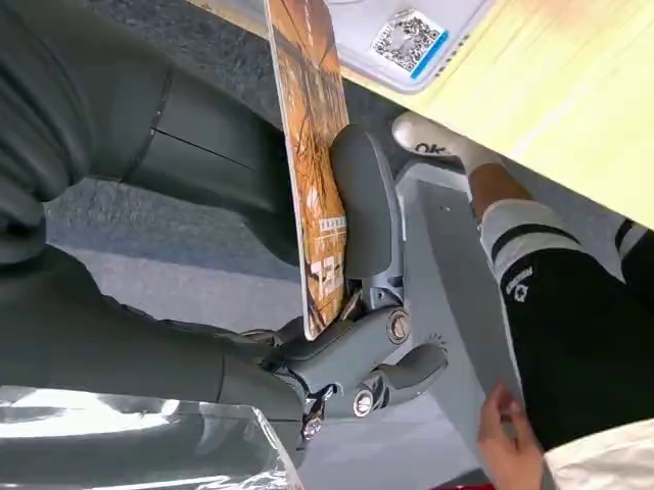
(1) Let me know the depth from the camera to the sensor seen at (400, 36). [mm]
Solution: About 167 mm.
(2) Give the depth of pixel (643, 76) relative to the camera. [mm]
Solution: About 236 mm.
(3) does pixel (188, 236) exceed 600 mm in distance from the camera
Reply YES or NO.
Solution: YES.
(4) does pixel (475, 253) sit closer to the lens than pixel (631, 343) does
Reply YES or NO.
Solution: NO.
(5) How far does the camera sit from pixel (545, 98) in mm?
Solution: About 239 mm.
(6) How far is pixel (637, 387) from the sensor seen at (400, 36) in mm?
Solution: About 548 mm.
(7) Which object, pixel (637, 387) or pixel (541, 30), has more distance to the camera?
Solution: Pixel (637, 387).
